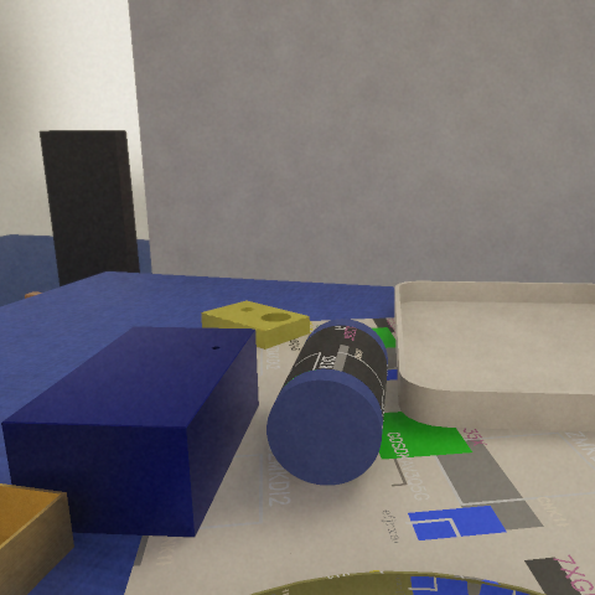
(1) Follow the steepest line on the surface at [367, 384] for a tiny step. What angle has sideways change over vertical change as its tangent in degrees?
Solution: 44 degrees
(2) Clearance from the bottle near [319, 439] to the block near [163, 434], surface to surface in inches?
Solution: 1.0in
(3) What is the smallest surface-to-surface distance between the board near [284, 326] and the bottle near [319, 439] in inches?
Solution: 3.3in
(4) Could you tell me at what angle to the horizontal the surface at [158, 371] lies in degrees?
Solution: 0 degrees
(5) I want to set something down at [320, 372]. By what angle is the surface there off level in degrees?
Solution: 6 degrees
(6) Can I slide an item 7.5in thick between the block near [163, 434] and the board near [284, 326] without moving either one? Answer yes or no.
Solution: no
